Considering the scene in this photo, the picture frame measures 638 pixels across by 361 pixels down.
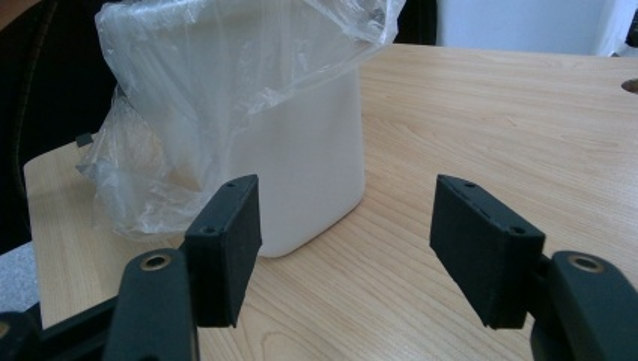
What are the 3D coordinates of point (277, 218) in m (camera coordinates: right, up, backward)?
(-0.024, -0.023, -0.201)

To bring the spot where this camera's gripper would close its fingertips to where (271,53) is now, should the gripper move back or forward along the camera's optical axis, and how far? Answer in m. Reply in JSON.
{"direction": "forward", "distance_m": 0.033}

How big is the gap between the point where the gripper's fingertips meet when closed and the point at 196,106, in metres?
0.079

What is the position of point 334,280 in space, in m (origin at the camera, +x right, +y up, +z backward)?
(0.011, -0.060, -0.198)

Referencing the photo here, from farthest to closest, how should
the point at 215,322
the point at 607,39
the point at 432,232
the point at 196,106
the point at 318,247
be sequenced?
the point at 607,39 → the point at 318,247 → the point at 196,106 → the point at 432,232 → the point at 215,322

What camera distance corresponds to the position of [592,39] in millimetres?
1391

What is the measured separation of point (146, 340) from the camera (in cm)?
4.9

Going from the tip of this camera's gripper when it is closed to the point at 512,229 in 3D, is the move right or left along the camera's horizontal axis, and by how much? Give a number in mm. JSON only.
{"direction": "right", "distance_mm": 34}

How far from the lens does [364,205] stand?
24.9 centimetres

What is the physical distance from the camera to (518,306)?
0.074 m

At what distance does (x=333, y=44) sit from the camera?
0.506ft

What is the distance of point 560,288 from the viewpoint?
62mm

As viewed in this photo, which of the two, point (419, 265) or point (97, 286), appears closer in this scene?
point (419, 265)

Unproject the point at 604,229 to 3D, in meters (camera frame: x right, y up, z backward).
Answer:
(0.171, -0.029, -0.193)

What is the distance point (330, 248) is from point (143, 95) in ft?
0.465

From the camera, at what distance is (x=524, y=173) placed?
24.7 cm

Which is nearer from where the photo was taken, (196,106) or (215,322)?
(215,322)

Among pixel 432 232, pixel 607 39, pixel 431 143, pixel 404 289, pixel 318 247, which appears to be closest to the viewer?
pixel 432 232

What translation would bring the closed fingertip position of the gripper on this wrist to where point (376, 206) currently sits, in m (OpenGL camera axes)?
(0.036, -0.011, -0.133)

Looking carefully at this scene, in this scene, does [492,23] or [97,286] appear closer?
[97,286]

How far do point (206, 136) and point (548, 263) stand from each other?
0.440 ft

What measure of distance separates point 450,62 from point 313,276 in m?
0.406

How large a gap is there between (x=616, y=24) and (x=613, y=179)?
1.897 m

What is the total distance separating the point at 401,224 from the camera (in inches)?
8.88

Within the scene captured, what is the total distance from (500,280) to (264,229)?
0.485ft

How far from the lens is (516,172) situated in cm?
24.9

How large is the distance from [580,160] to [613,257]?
10.0 cm
